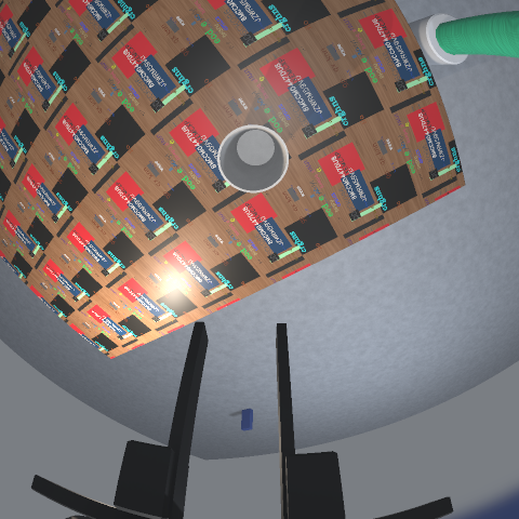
Hey, is the cup seen at (x=253, y=158) within 46 cm of your fingertips right now? Answer yes or no.
Answer: yes
Along the direction of approach, how far does the point at (x=197, y=4) lie ahead of the tips? [centimetres] No need to be exact. Tell me briefly.
Answer: 34 cm forward.
In order to align with the point at (x=295, y=115), should the arm translate left or right? Tell me briefly.
Answer: Confirmed: right.
lateral delta fingertips to the point at (x=197, y=4)
[centimetres] No need to be exact. Tell me briefly.
Answer: 9 cm left.
how far is the point at (x=295, y=115) in front of gripper along the direction its pointing
[centimetres] No need to be exact. Tell me briefly.
Answer: Around 35 cm forward.
